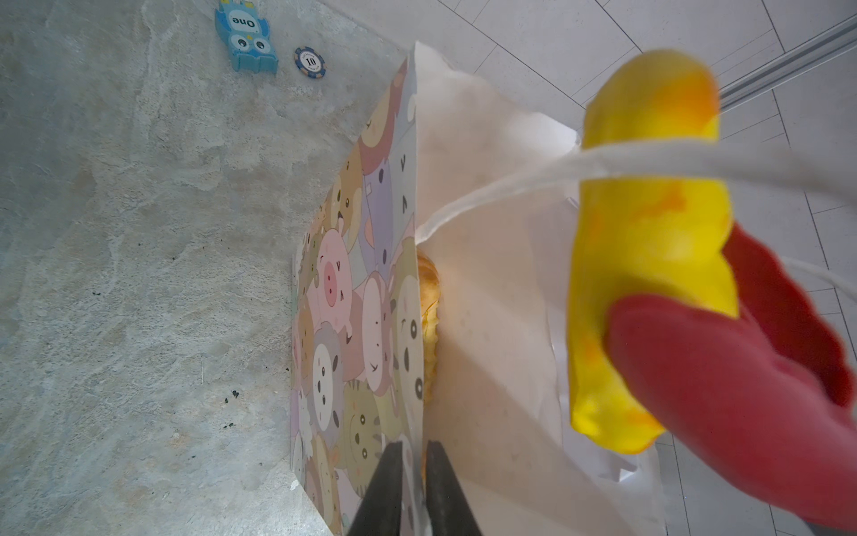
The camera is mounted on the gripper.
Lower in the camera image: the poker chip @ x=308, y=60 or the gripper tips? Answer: The gripper tips
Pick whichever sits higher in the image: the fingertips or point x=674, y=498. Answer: The fingertips
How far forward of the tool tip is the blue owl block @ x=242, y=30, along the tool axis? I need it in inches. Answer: Roughly 13.9 in
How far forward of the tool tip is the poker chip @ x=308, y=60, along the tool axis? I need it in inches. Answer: Roughly 15.7 in
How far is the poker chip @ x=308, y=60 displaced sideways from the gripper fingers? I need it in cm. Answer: 13.6 cm left
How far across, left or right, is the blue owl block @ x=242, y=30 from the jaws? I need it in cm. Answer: 19.1 cm left
